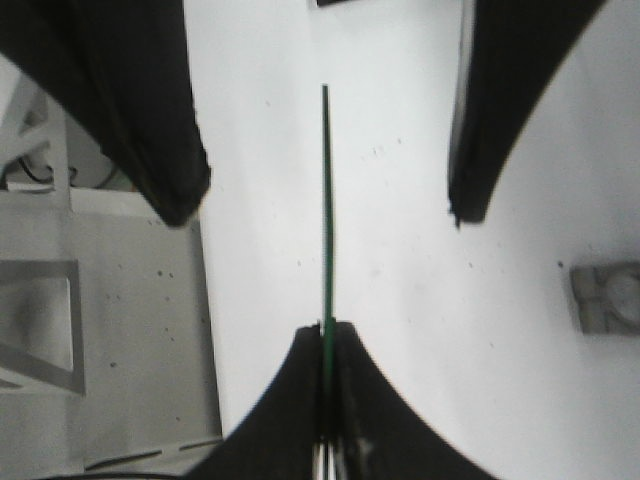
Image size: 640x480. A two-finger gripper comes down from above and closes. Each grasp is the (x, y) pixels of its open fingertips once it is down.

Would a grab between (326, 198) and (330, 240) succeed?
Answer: No

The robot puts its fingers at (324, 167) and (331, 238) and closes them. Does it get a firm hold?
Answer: No

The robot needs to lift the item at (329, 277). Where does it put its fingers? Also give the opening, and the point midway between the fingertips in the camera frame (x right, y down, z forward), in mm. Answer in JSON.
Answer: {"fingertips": [[307, 199], [350, 196]], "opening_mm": 28, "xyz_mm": [8, -19, 313]}

